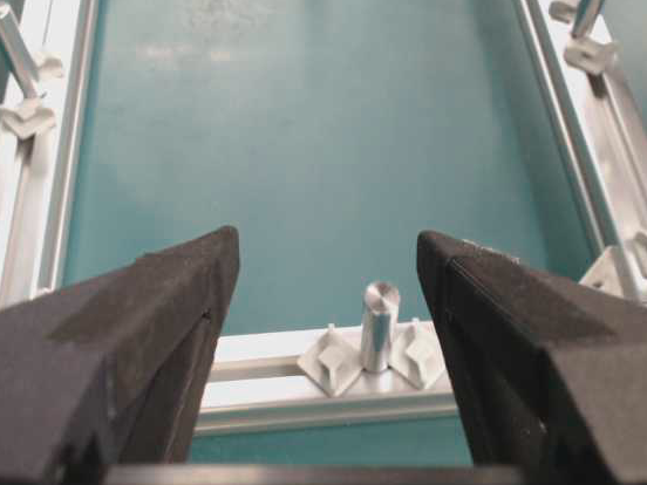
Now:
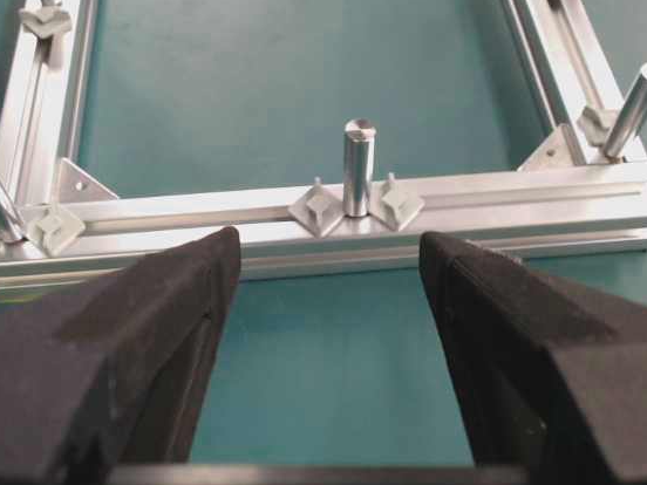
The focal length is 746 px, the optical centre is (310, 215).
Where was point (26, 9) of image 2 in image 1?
[5, 106]
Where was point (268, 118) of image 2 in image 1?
[276, 226]
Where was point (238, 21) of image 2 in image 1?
[243, 103]
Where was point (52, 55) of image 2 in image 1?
[34, 158]
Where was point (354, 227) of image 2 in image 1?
[373, 384]
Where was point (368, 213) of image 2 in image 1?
[389, 367]
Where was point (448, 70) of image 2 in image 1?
[478, 165]
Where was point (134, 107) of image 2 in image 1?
[126, 210]
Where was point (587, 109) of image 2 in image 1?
[641, 234]
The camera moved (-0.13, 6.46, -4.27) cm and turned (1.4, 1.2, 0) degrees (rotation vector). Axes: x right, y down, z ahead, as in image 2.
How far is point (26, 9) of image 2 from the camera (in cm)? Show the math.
In image 1: (5, 106)
Lens distortion: small
Without the rotation = (5, 106) rotated by (-1.4, -1.2, 0) degrees = (-12, 124)
Shift in y = 124 - 9 = 115 px
Pixels from centre = 124 - 215 = -91 px
Depth = (focal length × move down - pixels from centre × move ahead) / shift = (746 × 6.46 - (-91) × (-4.27)) / 115 = (4819.16 - 388.57) / 115 = 4430.59 / 115 = 38.5 cm
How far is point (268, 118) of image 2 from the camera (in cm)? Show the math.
In image 1: (276, 226)
Lens distortion: small
Without the rotation = (276, 226) rotated by (-1.4, -1.2, 0) degrees = (260, 244)
Shift in y = 244 - 118 = 126 px
Pixels from centre = 244 - 215 = 29 px
Depth = (focal length × move down - pixels from centre × move ahead) / shift = (746 × 6.46 - 29 × (-4.27)) / 126 = (4819.16 - (-123.83)) / 126 = 4942.99 / 126 = 39.2 cm
